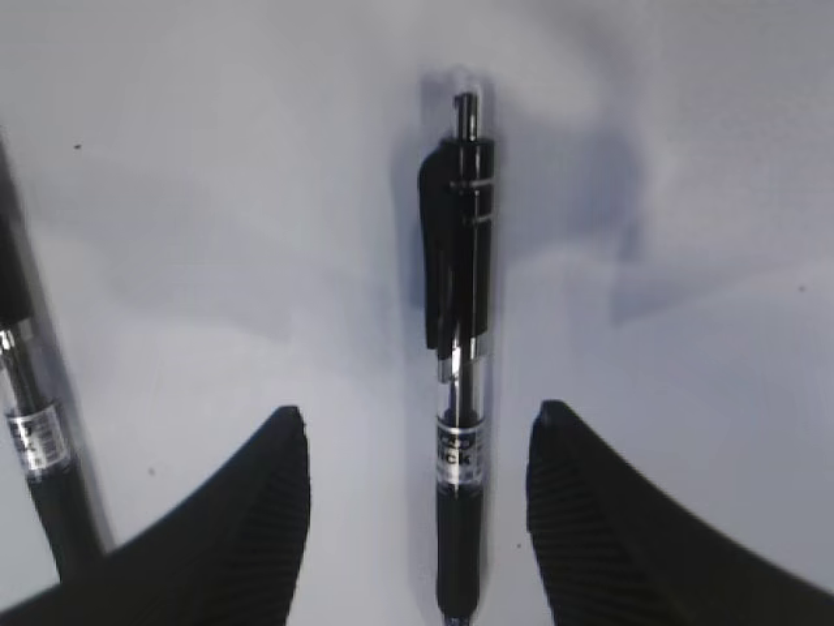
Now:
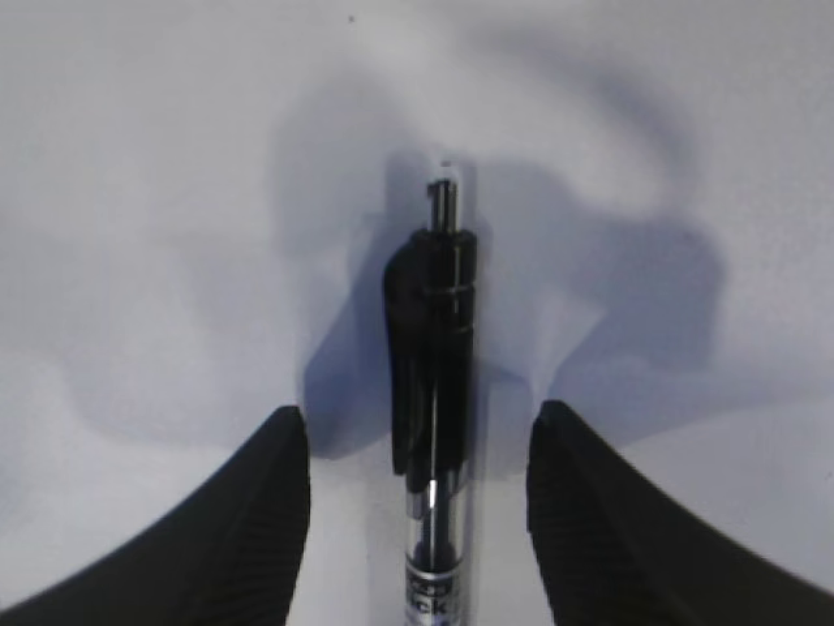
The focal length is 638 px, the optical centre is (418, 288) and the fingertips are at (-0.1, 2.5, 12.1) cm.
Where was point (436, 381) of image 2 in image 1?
[460, 264]
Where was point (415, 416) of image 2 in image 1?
[443, 297]
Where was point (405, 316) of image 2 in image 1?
[436, 209]
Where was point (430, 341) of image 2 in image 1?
[456, 228]
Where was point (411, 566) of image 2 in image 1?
[440, 424]
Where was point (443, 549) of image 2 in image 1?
[467, 409]
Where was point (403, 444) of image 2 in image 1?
[434, 322]
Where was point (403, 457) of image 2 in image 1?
[434, 333]
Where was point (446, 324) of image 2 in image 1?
[469, 213]
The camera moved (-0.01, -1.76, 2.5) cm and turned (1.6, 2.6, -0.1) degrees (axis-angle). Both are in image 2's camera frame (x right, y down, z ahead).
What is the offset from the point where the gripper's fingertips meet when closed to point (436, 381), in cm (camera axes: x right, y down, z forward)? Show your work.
Same point in image 1: (460, 264)
Lens distortion: small
Without the rotation = (460, 264) rotated by (-1.6, -2.6, 0.1) degrees = (431, 282)
Parallax in y = 282 - 381 = -99 px
Pixels from centre = 282 - 288 = -6 px
Depth = (focal length * move down - pixels from centre * move ahead) / parallax = (638 * (-1.76) - (-6) * 2.5) / (-99) = (-1122.88 - (-15)) / (-99) = -1107.88 / (-99) = 11.2 cm
Right of the camera = (x - centre x) * depth / focal length = (436 - 418) * 11.2 / 638 = 0.3 cm
Down from the camera = (y - centre y) * depth / focal length = (381 - 288) * 11.2 / 638 = 1.6 cm
From the fingertips = (right, down, depth) - fingertips = (0.3, 1.6, 11.2) - (-0.1, 2.5, 12.1) = (0.4, -0.9, -0.9) cm
Between the fingers? maybe
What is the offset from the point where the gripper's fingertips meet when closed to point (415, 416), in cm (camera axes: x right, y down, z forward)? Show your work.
Same point in image 1: (443, 297)
Lens distortion: small
Without the rotation = (443, 297) rotated by (-1.6, -2.6, 0.1) degrees = (414, 315)
Parallax in y = 315 - 416 = -101 px
Pixels from centre = 315 - 288 = 27 px
Depth = (focal length * move down - pixels from centre * move ahead) / parallax = (638 * (-1.76) - 27 * 2.5) / (-101) = (-1122.88 - 67.5) / (-101) = -1190.38 / (-101) = 11.8 cm
Right of the camera = (x - centre x) * depth / focal length = (415 - 418) * 11.8 / 638 = -0.1 cm
Down from the camera = (y - centre y) * depth / focal length = (416 - 288) * 11.8 / 638 = 2.4 cm
From the fingertips = (right, down, depth) - fingertips = (-0.1, 2.4, 11.8) - (-0.1, 2.5, 12.1) = (0.0, -0.1, -0.3) cm
Between the fingers? yes
